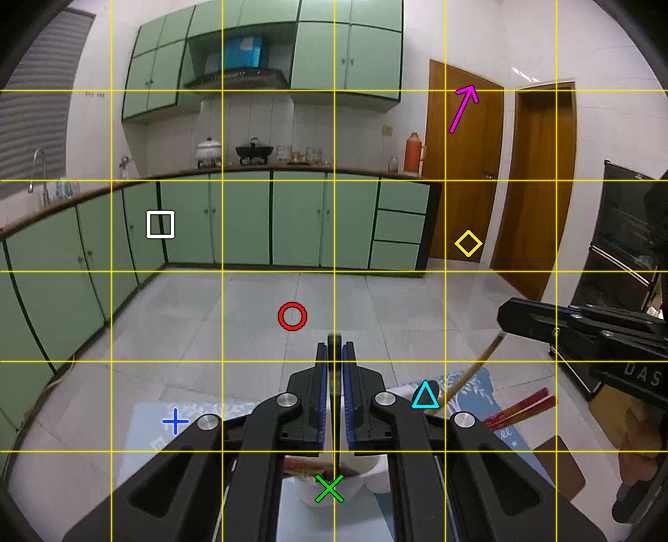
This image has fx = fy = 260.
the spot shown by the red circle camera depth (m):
1.41
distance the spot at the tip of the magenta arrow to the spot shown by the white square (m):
3.05
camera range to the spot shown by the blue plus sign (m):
0.27
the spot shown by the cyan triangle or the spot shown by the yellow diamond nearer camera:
spot shown by the cyan triangle
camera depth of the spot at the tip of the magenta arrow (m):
1.65
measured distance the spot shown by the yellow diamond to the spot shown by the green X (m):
2.76
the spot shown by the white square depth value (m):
1.65
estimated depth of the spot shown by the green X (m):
0.15
